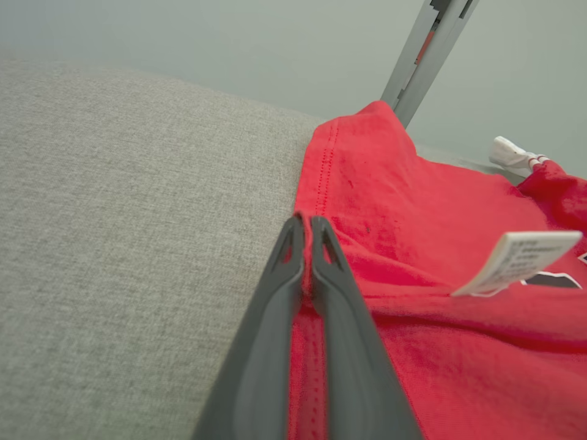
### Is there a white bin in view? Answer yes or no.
no

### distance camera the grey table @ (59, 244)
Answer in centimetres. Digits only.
12.0

